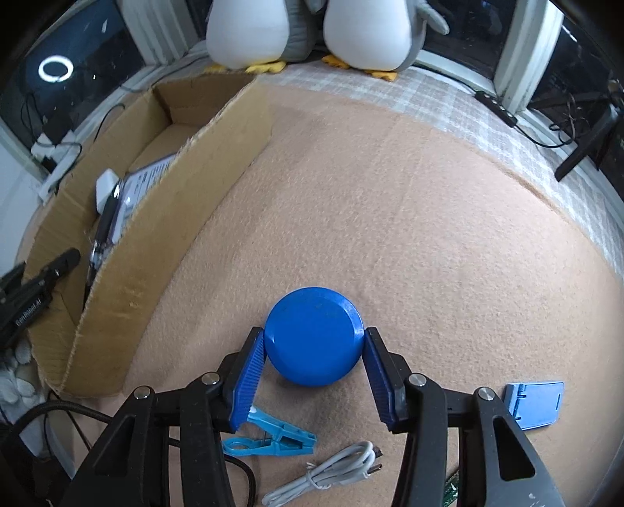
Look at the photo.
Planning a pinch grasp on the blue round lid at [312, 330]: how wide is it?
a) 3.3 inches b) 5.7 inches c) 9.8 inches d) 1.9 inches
d
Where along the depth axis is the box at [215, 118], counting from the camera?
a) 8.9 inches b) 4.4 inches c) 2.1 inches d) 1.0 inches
b
